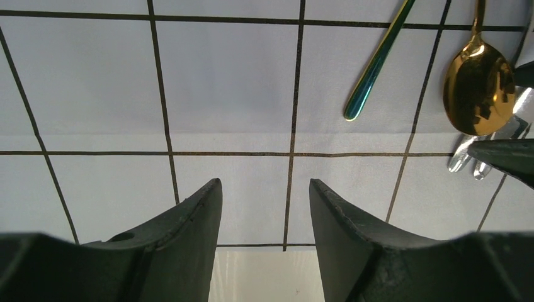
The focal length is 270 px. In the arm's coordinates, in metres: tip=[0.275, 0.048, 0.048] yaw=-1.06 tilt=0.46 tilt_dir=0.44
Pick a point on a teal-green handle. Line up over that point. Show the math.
Teal-green handle: at (364, 86)
Spot straight below the gripper: (263, 153)
Offset right in the picture ≈ 0.063 m
Offset up in the picture ≈ 0.046 m
Picture right, in the arm's axes = (cos(yaw), sin(yaw)) = (cos(-1.06), sin(-1.06)) = (0.489, -0.872)
Picture up, in the arm's axes = (-sin(yaw), cos(yaw)) = (0.872, 0.489)
Move = offset right × picture right + offset up × picture up = 0.063 × (0.489, -0.872) + 0.046 × (0.872, 0.489) = (0.071, -0.032) m
Target = tip + move = (0.275, 0.048) + (0.071, -0.032) = (0.346, 0.016) m
Length of the move = √(0.071² + (-0.032)²) = 0.078 m
Lined up before the move (within 0.02 m)? 0.078 ≥ 0.02, so no
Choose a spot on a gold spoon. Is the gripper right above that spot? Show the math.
Gold spoon: at (479, 89)
Spot straight below the gripper: (263, 153)
Offset right in the picture ≈ 0.126 m
Offset up in the picture ≈ 0.046 m
Picture right, in the arm's axes = (cos(yaw), sin(yaw)) = (cos(-1.06), sin(-1.06)) = (0.489, -0.872)
Picture up, in the arm's axes = (-sin(yaw), cos(yaw)) = (0.872, 0.489)
Move = offset right × picture right + offset up × picture up = 0.126 × (0.489, -0.872) + 0.046 × (0.872, 0.489) = (0.102, -0.087) m
Target = tip + move = (0.275, 0.048) + (0.102, -0.087) = (0.377, -0.039) m
Length of the move = √(0.102² + (-0.087)²) = 0.134 m
Lined up (within 0.02 m)? 0.134 ≥ 0.02, so no
